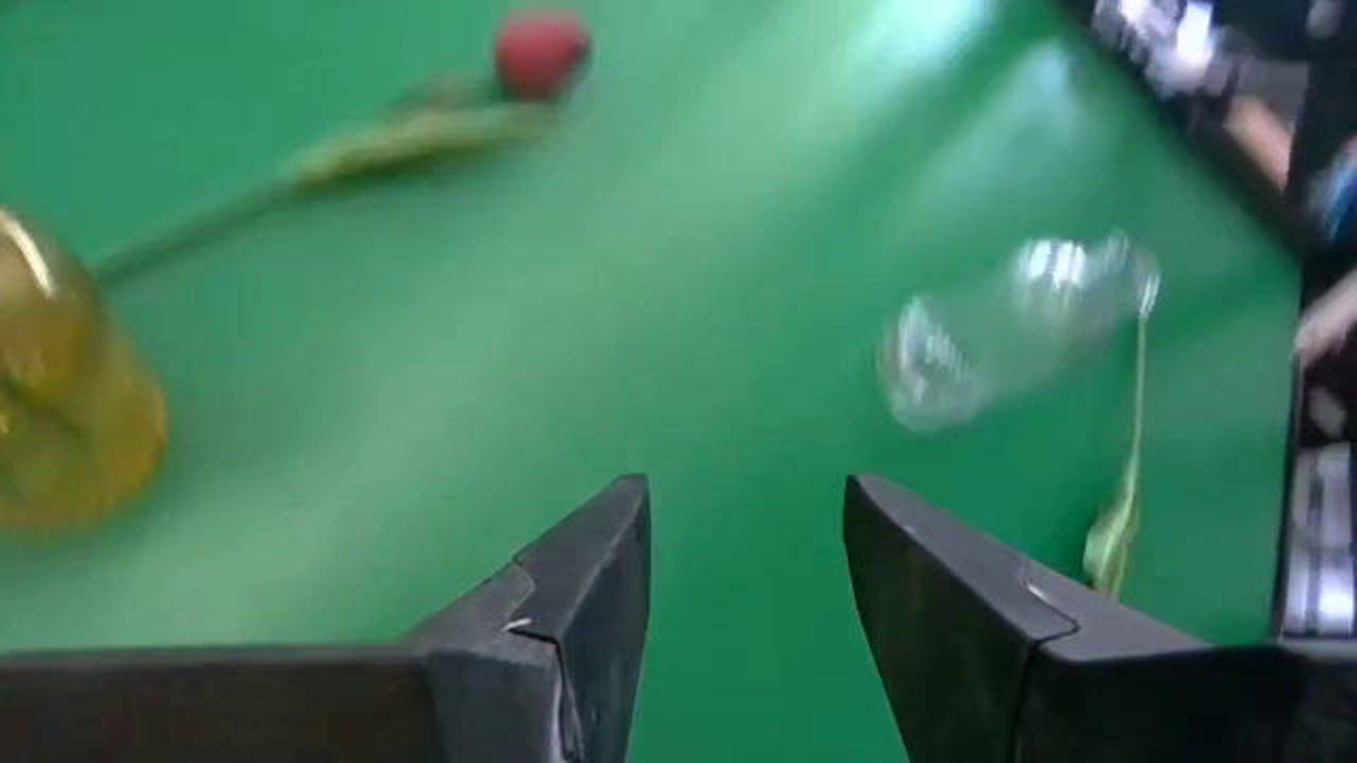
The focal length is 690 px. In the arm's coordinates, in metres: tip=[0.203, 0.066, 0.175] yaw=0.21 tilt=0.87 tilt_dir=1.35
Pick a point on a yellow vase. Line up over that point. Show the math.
Yellow vase: at (64, 403)
Where the gripper would land: (504, 613)
Error right in the picture ≈ -0.129 m
Error up in the picture ≈ 0.041 m
Picture right, in the arm's axes = (cos(yaw), sin(yaw)) = (cos(0.21), sin(0.21)) = (0.978, 0.208)
Picture up, in the arm's axes = (-sin(yaw), cos(yaw)) = (-0.208, 0.978)
Move = error right × picture right + error up × picture up = -0.129 × (0.978, 0.208) + 0.041 × (-0.208, 0.978) = (-0.135, 0.013) m
New position = tip + move = (0.203, 0.066) + (-0.135, 0.013) = (0.068, 0.079) m
Length of the move = √((-0.135)² + 0.013²) = 0.136 m
Lined up before moving (within 0.02 m)? 0.136 ≥ 0.02, so no
